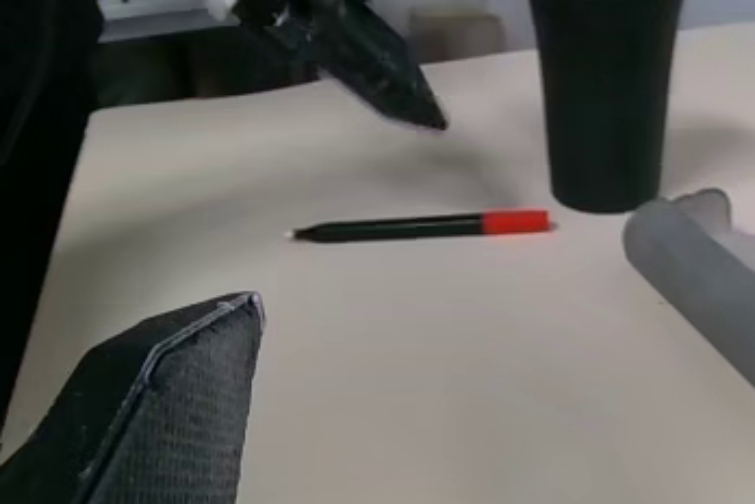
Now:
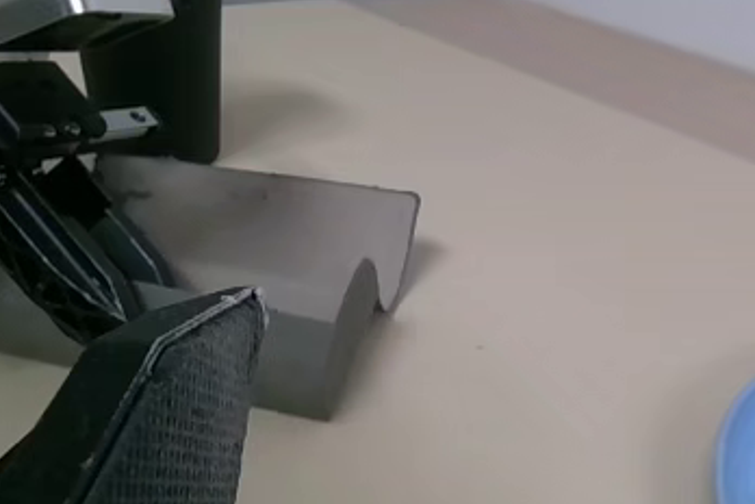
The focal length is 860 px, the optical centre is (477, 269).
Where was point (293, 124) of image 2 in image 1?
[725, 162]
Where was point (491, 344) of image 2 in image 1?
out of view
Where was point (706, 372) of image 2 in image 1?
out of view
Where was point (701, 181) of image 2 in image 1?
out of view
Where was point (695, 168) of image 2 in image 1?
out of view
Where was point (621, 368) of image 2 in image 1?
out of view
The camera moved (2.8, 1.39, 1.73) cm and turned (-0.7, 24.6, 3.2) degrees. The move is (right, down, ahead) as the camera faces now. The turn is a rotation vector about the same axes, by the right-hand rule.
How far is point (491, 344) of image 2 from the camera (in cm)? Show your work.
Same point in image 1: out of view, so can't triangulate
Estimated depth ≈ 32.3 cm
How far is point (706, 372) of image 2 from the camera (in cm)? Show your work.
Same point in image 1: out of view, so can't triangulate
Estimated depth ≈ 32.0 cm
